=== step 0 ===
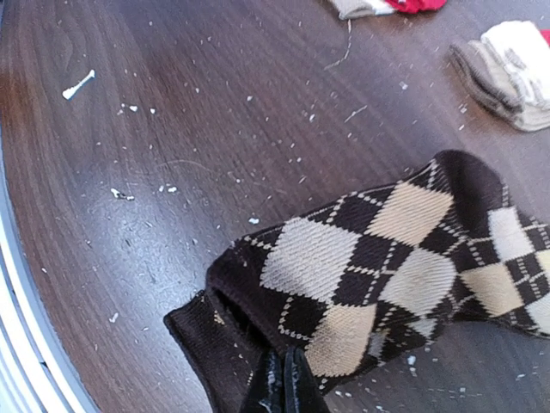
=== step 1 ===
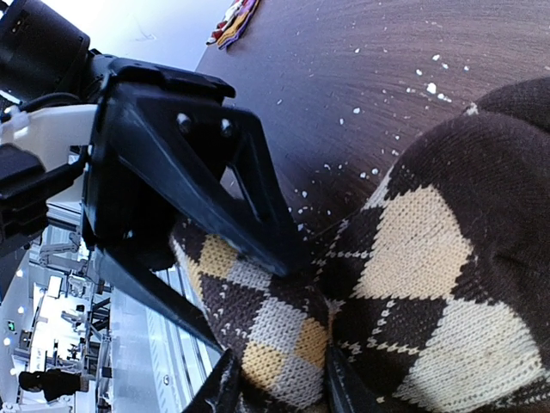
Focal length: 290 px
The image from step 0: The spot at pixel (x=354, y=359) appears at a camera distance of 122 millimetres.
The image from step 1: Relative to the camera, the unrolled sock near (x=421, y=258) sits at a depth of 79 millimetres.
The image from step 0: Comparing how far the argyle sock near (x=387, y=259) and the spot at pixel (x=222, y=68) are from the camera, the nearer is the argyle sock near (x=387, y=259).
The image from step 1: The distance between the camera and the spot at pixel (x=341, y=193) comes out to 125 millimetres.
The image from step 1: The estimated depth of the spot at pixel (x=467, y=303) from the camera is 65 millimetres.
